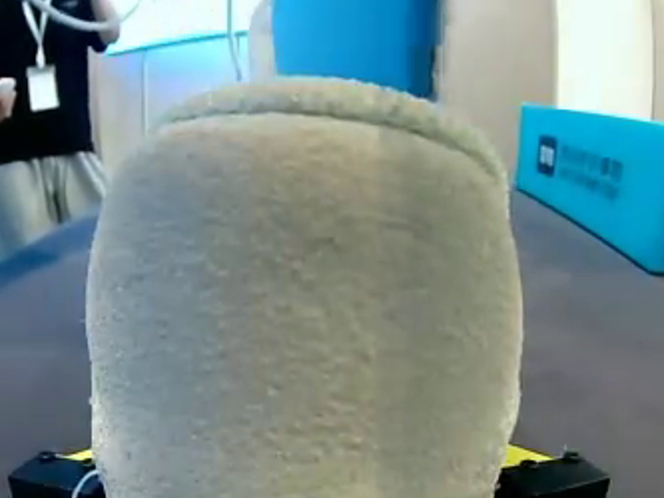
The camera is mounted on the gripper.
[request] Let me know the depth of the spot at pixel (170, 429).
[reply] Roughly 5.0 centimetres from the viewpoint.
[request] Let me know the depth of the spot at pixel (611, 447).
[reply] Roughly 13.8 centimetres from the viewpoint.
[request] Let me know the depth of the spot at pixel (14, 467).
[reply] Roughly 11.8 centimetres from the viewpoint.
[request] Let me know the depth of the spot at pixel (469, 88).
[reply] Roughly 163.3 centimetres from the viewpoint.
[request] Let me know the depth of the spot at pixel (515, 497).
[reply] Roughly 6.6 centimetres from the viewpoint.
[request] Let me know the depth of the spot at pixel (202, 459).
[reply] Roughly 4.8 centimetres from the viewpoint.
